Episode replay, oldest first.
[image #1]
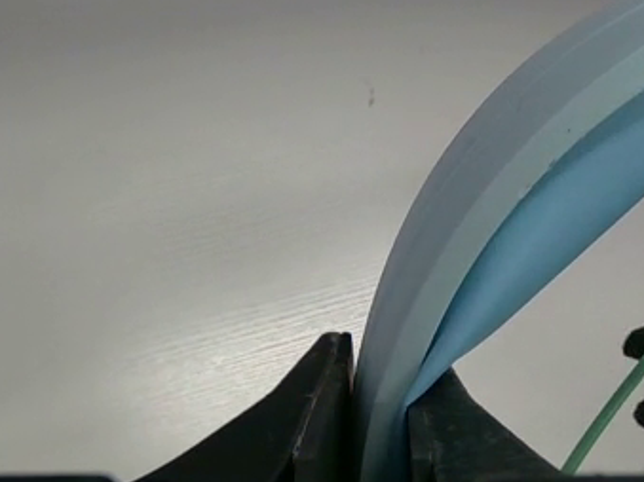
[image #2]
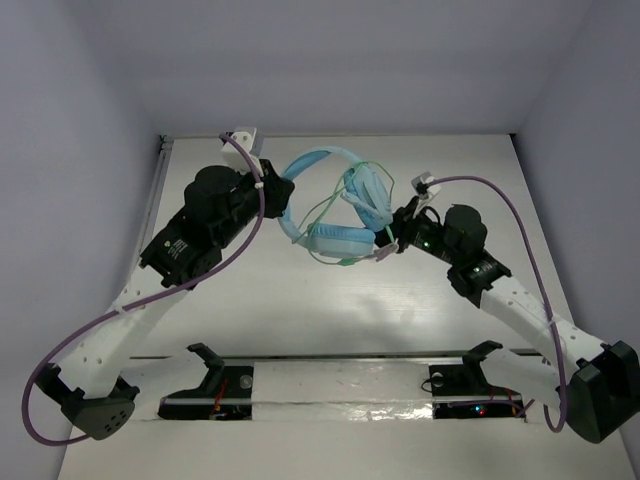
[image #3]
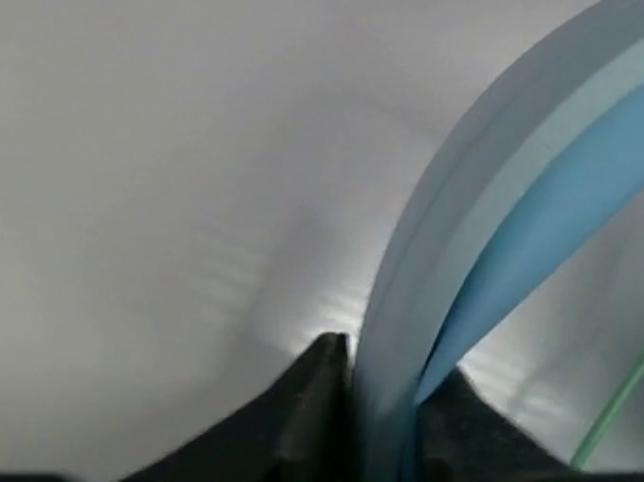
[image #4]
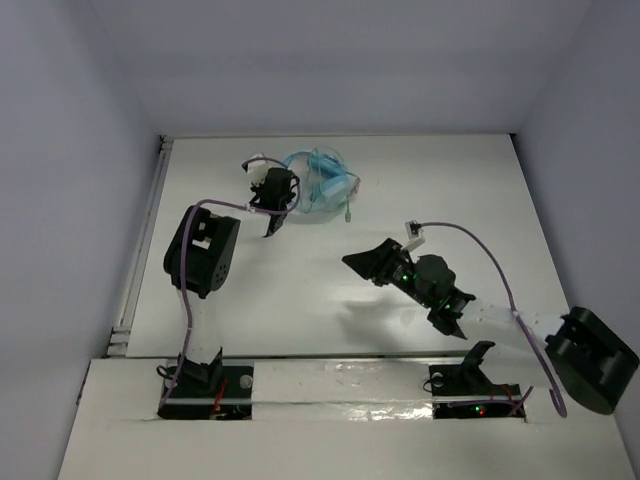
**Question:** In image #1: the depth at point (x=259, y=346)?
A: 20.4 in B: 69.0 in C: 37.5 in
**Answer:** A

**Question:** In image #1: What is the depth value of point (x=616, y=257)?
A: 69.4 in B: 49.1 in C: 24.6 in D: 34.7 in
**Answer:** C

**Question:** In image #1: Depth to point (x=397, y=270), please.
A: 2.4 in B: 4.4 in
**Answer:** B

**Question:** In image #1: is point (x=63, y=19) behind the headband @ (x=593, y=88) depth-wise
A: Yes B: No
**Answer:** A

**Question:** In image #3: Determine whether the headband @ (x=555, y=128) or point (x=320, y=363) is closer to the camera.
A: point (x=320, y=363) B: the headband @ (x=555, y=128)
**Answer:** B

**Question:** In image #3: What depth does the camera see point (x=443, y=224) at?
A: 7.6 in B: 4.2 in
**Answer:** B

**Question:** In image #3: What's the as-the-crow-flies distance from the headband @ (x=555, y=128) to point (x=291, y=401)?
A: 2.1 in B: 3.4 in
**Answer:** A

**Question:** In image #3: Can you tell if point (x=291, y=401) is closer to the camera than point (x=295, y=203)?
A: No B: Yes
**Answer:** B

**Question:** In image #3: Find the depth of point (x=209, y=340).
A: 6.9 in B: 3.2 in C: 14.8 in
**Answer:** A

